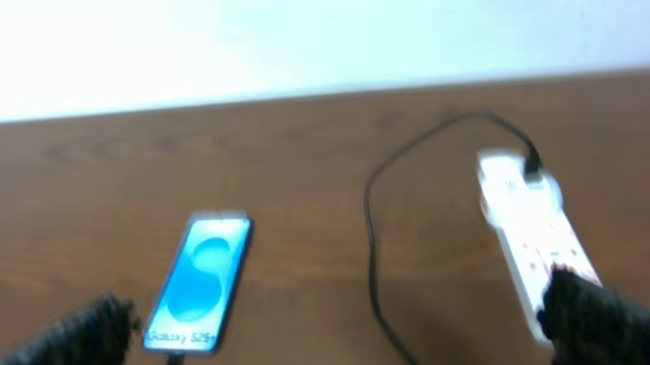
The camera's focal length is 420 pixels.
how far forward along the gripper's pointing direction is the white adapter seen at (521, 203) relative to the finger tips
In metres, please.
0.260 m from the fingertips.
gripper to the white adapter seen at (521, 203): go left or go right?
Confirmed: right.
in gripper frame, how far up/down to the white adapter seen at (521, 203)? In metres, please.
It's 0.116 m down.
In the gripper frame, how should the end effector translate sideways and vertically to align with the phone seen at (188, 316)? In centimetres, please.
Move 12.3 cm to the left and 22.0 cm down.
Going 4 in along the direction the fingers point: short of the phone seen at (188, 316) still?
Yes.
